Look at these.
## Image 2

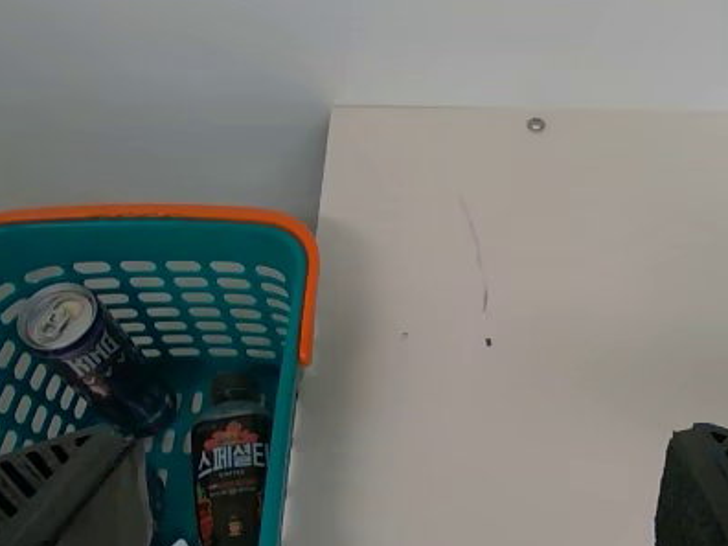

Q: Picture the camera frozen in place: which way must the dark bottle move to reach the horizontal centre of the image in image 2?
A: right
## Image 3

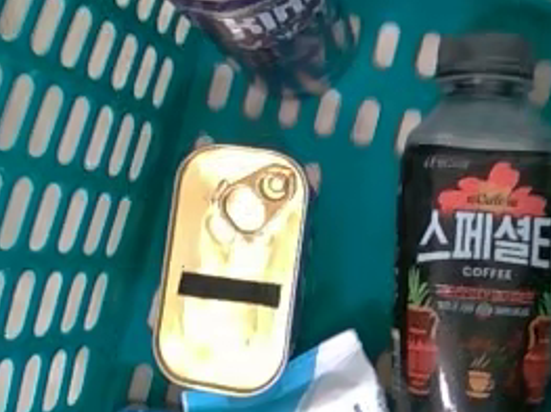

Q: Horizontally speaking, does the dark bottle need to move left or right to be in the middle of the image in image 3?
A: left
